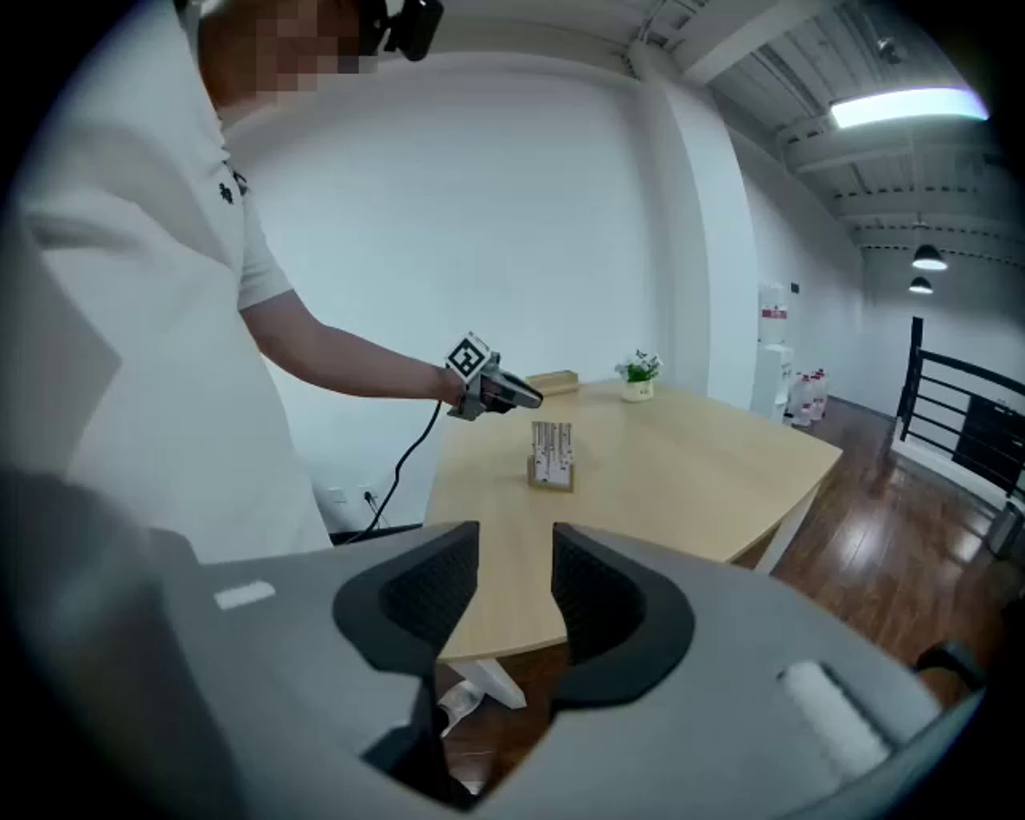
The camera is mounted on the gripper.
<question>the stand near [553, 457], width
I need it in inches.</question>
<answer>My estimate is 3.2 inches.</answer>
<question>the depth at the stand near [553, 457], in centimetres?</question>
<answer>Estimated at 47.9 centimetres.</answer>
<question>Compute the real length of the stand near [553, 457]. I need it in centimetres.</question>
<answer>13.4 centimetres or so.</answer>
